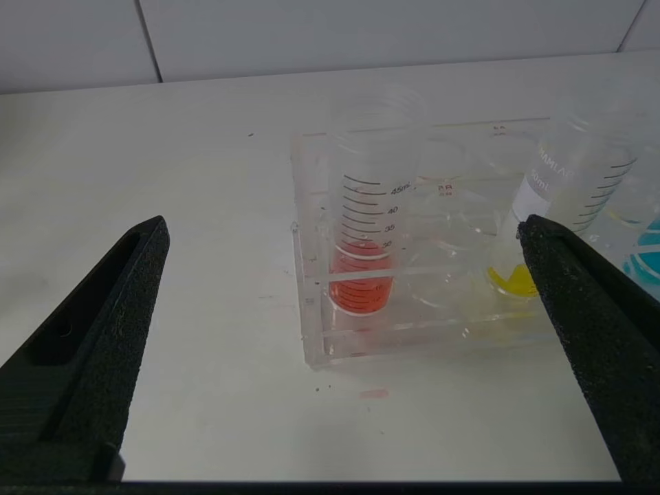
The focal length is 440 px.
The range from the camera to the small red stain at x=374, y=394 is 21 cm.
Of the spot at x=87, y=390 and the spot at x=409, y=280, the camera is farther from the spot at x=409, y=280.
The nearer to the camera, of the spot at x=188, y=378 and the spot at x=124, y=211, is the spot at x=188, y=378.
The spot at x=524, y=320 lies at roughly 24 cm from the camera.
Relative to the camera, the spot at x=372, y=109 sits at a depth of 35 cm.
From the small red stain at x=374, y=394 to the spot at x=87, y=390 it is 16 cm.
